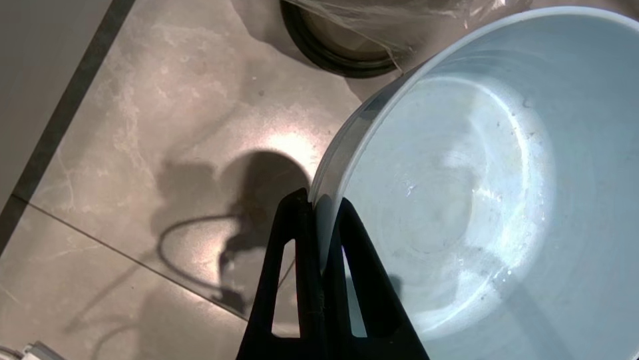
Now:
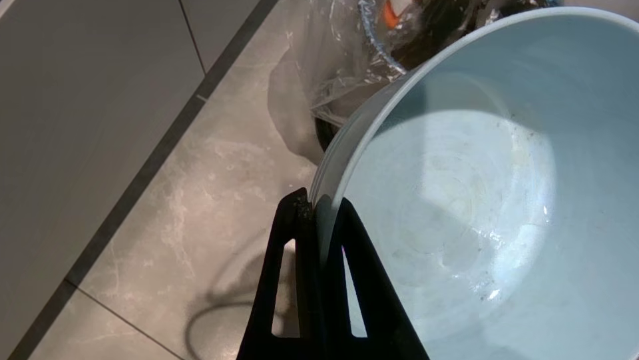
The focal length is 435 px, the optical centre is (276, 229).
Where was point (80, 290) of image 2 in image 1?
[31, 205]
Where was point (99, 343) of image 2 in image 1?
[62, 259]
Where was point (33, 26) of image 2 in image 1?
out of view
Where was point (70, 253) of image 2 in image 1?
[10, 172]
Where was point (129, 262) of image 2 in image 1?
[82, 172]
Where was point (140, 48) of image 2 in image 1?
out of view
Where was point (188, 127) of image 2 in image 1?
[130, 8]
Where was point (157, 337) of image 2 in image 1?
[122, 248]
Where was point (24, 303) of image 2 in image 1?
out of view
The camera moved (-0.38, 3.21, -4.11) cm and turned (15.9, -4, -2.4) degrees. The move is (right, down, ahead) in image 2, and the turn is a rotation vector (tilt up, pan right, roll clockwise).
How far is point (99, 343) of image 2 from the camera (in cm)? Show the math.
In image 1: (62, 259)
Lens distortion: small
Without the rotation = (62, 259) rotated by (-15.9, 4, 2.4) degrees = (84, 374)
Parallax in y = 374 - 343 = 31 px
Pixels from centre = 374 - 229 = 145 px
Depth = (focal length * move down - pixels from centre * move ahead) / parallax = (435 * 3.21 - 145 * (-4.11)) / 31 = (1396.35 - (-595.95)) / 31 = 1992.3 / 31 = 64.3 cm
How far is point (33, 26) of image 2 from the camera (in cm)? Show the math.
In image 1: out of view, so can't triangulate
Depth: about 30.2 cm
